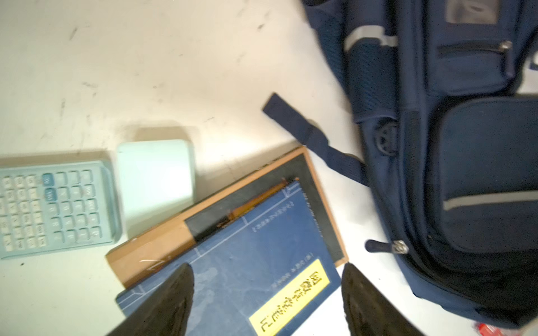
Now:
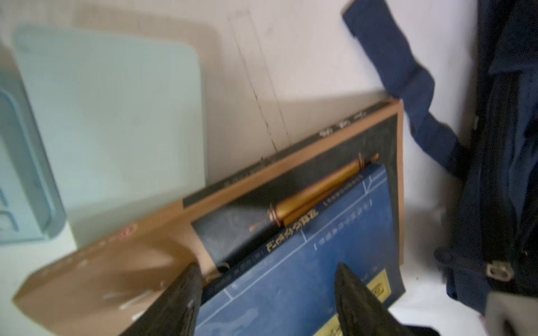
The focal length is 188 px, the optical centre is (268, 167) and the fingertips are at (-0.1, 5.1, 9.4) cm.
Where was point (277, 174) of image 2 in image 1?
[230, 192]
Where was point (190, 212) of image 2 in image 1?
[183, 215]
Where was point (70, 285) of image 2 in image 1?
[128, 253]
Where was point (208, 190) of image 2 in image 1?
[194, 204]
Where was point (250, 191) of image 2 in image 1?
[215, 202]
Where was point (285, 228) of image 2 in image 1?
[234, 217]
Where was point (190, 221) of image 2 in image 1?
[183, 219]
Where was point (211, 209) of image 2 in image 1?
[195, 212]
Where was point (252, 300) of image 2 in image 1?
[212, 260]
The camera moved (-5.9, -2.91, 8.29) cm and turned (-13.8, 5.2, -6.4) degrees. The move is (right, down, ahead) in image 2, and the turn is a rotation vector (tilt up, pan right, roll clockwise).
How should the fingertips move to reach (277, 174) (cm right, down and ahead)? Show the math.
Match in image 1: (230, 192)
Lens distortion: small
Corrected for the turn = (230, 192) rotated by (13.8, -5.2, 6.4) degrees = (212, 141)
Shift in x = 212 - 277 = -65 px
Pixels from centre = 212 - 268 = -56 px
Depth = (focal length · move right - pixels from centre · move ahead) / shift = (188 · (-5.9) - (-56) · 8.29) / (-65) = (-1109.2 - (-464.24)) / (-65) = -644.96 / (-65) = 9.9 cm
Right of the camera = (x - centre x) · depth / focal length = (277 - 268) · 9.9 / 188 = 0.5 cm
Down from the camera = (y - centre y) · depth / focal length = (174 - 167) · 9.9 / 188 = 0.4 cm
From the fingertips = (right, down, depth) - fingertips = (0.5, 0.4, 9.9) - (-0.1, 5.1, 9.4) = (0.6, -4.7, 0.5) cm
If I closed now, would that point be between the fingertips? no
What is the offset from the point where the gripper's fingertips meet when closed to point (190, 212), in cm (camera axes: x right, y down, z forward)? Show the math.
Match in image 1: (183, 215)
Lens distortion: small
Corrected for the turn = (183, 215) rotated by (13.8, -5.2, 6.4) degrees = (162, 159)
Shift in y = 159 - 212 = -53 px
Pixels from centre = 159 - 167 = -8 px
Depth = (focal length · move down - pixels from centre · move ahead) / shift = (188 · (-2.91) - (-8) · 8.29) / (-53) = (-547.08 - (-66.32)) / (-53) = -480.76 / (-53) = 9.1 cm
Right of the camera ≈ -3.8 cm
Down from the camera ≈ 2.0 cm
From the fingertips = (right, down, depth) - fingertips = (-3.8, 2.0, 9.1) - (-0.1, 5.1, 9.4) = (-3.7, -3.1, -0.3) cm
If I closed now, would that point be between the fingertips? no
